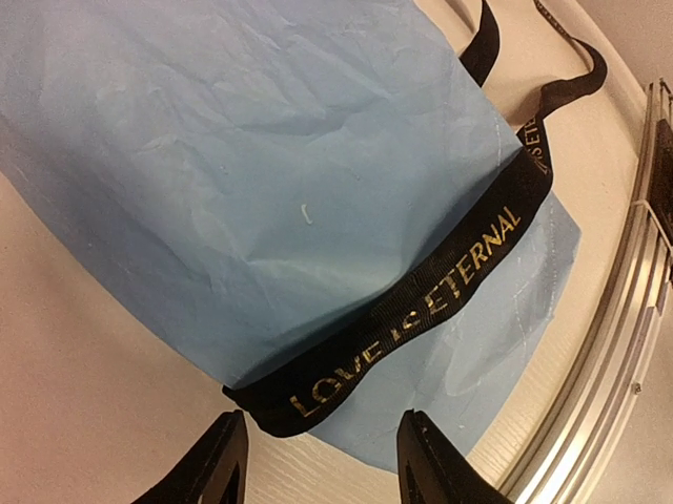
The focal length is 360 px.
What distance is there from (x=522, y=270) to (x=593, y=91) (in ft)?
0.995

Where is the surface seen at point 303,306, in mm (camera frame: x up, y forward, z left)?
(-19, 109, 7)

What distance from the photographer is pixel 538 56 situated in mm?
265

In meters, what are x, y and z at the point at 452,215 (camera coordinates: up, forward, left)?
(0.012, 0.136, -0.050)

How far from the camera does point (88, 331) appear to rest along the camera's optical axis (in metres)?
0.135

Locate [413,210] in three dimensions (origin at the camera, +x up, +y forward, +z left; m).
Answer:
(0.013, 0.129, -0.032)

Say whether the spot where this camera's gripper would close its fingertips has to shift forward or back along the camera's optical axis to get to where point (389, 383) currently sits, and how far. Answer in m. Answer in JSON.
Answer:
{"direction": "forward", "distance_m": 0.030}

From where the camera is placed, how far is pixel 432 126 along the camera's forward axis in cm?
14.6

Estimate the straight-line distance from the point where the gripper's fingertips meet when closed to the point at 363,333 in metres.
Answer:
0.031

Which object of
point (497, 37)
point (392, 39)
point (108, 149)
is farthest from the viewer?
point (497, 37)

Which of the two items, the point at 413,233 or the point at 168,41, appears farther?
the point at 413,233

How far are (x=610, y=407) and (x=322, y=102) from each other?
11.83 inches

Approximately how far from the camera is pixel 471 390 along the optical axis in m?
0.137

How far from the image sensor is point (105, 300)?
0.140 m

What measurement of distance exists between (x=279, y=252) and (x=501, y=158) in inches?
4.56

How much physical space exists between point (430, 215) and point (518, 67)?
221mm

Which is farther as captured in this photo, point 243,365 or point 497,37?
point 497,37

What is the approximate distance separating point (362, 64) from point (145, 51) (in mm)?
93

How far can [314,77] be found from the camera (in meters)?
0.128

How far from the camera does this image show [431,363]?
12.7 centimetres

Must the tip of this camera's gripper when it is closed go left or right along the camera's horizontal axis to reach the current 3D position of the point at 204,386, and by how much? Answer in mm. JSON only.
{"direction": "left", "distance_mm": 56}

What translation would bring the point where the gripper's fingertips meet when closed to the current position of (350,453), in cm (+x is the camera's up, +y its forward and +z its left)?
(-3.1, 3.2, -0.9)

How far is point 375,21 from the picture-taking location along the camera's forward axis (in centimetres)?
15.7

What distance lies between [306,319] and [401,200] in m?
0.055

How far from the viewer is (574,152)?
0.824ft

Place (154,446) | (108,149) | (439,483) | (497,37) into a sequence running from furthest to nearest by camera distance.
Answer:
(497,37) > (154,446) > (108,149) > (439,483)

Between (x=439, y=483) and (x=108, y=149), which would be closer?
(x=439, y=483)
